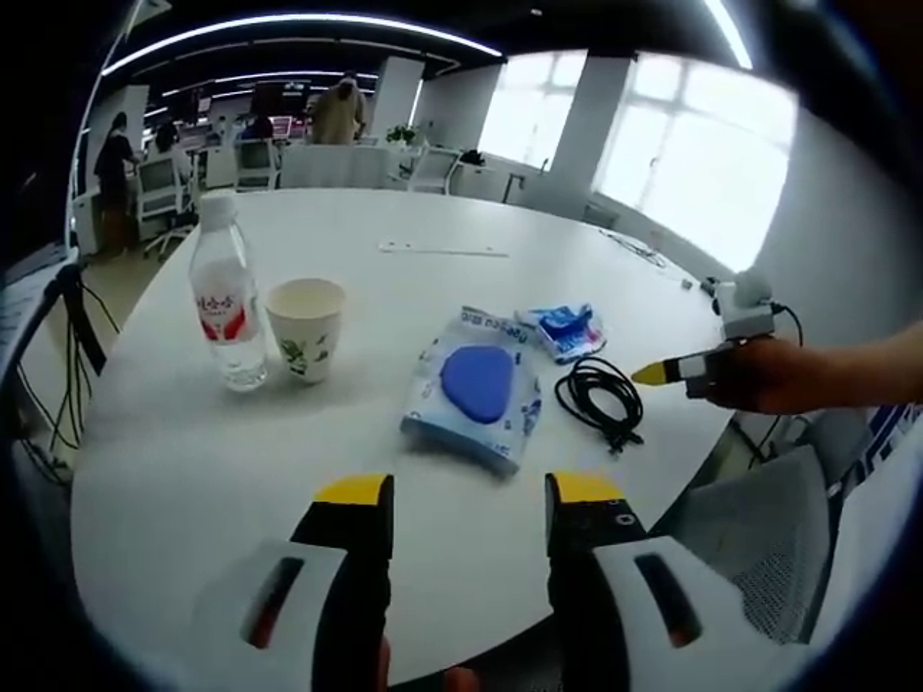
> Looking at the blue tissue pack @ [476, 392], how wide is it? (in cm)
13.3 centimeters.
> What distance separates the paper cup @ [303, 306] from the camera? (in cm)
25.0 centimeters.
